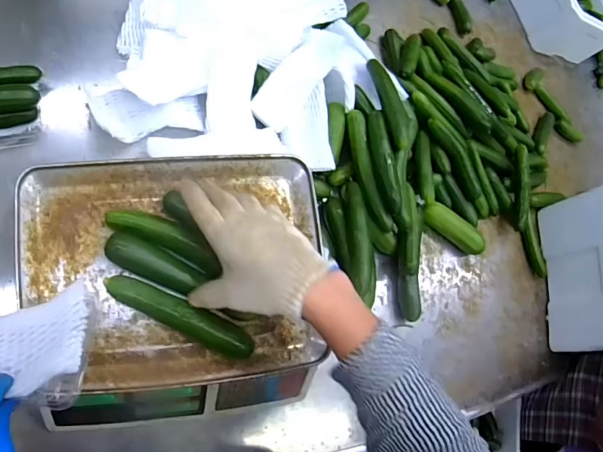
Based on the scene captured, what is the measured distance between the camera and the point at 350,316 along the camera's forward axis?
36.5 cm

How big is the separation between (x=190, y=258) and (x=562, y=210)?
2.682 feet

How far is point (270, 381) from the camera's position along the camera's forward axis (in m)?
0.515

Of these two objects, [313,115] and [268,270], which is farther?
[313,115]

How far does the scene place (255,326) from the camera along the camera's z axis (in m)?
0.466

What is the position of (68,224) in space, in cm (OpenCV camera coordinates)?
(-23.9, 0.0, 41.2)

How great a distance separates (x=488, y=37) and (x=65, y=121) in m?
0.946

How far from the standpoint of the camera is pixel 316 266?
14.73 inches

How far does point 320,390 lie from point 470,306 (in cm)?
32.1

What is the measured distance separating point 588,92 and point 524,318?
35.76 inches

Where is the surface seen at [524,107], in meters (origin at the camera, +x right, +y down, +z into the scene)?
(0.576, -0.277, 0.981)

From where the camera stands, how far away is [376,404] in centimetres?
36.0

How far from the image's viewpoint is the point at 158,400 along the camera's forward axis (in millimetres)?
460

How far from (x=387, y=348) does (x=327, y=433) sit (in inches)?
11.90

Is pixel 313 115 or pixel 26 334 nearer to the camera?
pixel 26 334

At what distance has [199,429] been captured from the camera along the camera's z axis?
52.1cm

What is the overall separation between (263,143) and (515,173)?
0.549 metres

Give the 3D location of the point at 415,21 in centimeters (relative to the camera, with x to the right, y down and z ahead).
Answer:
(26.4, -42.2, 85.3)

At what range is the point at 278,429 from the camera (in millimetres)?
573

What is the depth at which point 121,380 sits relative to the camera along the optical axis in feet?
1.310
